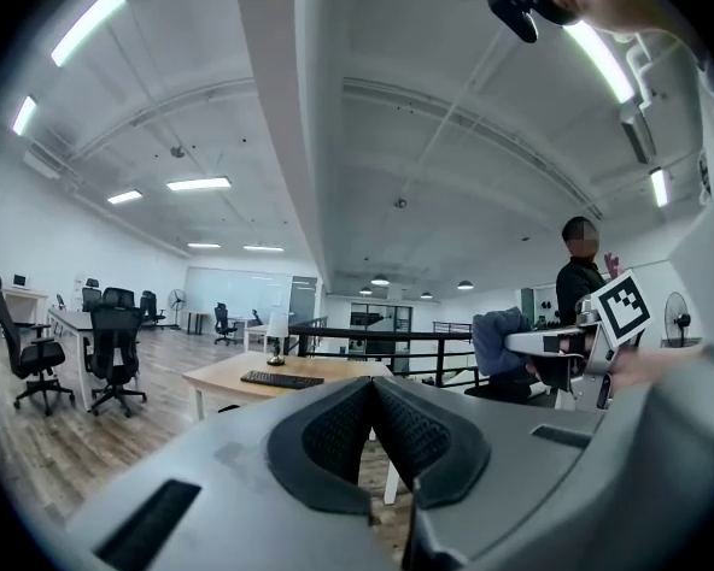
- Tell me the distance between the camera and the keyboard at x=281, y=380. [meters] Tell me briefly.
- Roughly 0.88 m.
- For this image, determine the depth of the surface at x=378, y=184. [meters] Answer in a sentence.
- It's roughly 2.95 m from the lens.
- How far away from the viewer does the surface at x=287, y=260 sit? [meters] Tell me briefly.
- Approximately 5.91 m.
